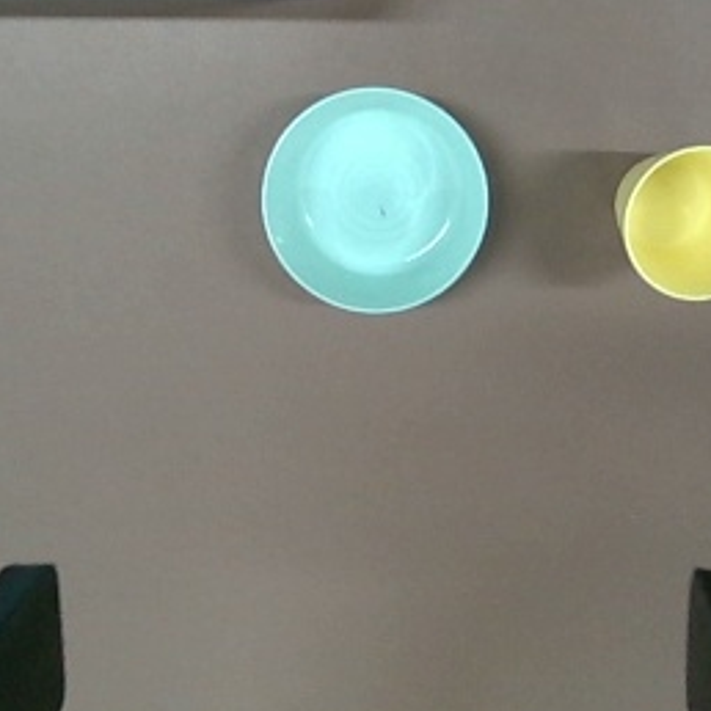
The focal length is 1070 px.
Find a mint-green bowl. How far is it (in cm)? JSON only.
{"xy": [373, 183], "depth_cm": 60.1}
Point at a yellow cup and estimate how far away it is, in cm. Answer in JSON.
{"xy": [693, 205], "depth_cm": 59.7}
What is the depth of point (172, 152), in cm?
59.8
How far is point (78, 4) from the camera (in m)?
0.585
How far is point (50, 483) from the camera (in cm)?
62.2
